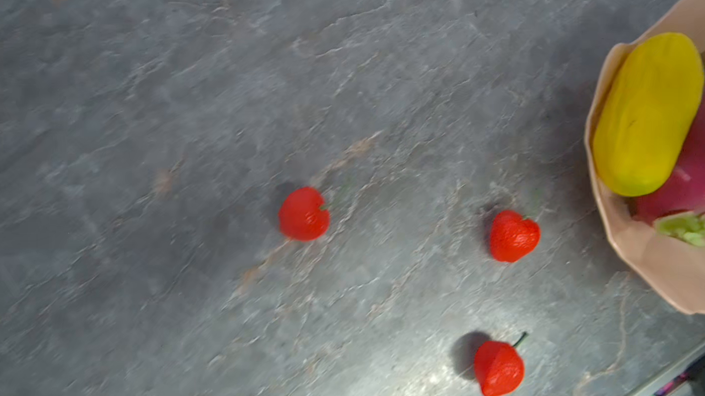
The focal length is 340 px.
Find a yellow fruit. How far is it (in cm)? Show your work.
Location: (653, 101)
Edge pixels: (615, 192), (680, 33)
Span in pixels = √((680 - 615)² + (192 - 33)²) = 172 px
Physical span ≈ 11.4 cm
Depth = focal length × physical span / span in pixels = 340 × 11.4 / 172 = 22.5 cm
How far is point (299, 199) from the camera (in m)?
0.259
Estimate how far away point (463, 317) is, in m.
0.294
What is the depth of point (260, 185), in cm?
28.5
